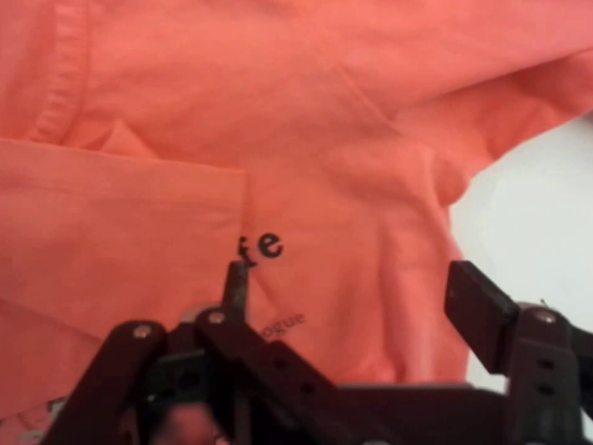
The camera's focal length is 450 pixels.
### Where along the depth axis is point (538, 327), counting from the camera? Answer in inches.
4.7

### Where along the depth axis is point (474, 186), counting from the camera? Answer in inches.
9.1

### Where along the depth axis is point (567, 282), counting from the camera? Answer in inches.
10.2

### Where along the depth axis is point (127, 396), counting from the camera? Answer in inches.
3.5

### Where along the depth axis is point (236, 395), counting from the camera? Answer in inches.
3.9

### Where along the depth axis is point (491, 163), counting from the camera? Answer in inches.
8.8

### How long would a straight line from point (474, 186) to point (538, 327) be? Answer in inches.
4.9

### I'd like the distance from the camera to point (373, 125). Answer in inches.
8.0

